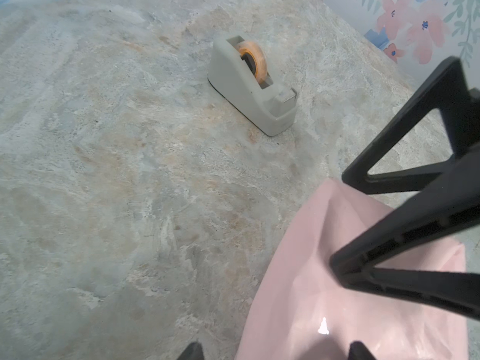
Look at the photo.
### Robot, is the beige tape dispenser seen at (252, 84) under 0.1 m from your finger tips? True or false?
false

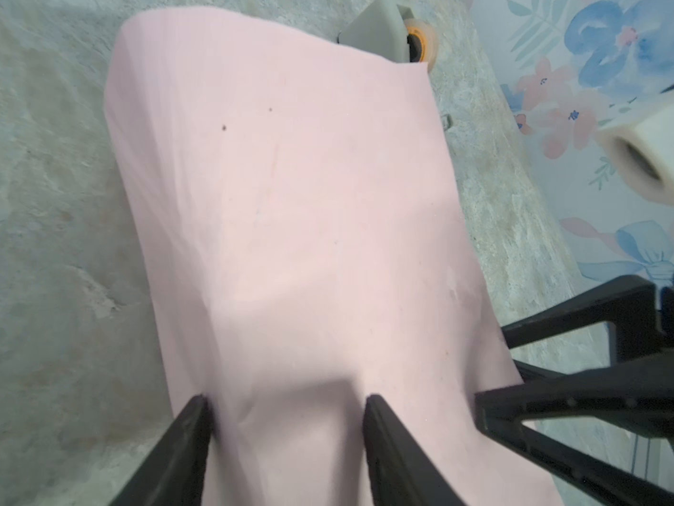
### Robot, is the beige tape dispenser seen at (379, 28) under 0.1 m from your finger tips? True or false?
false

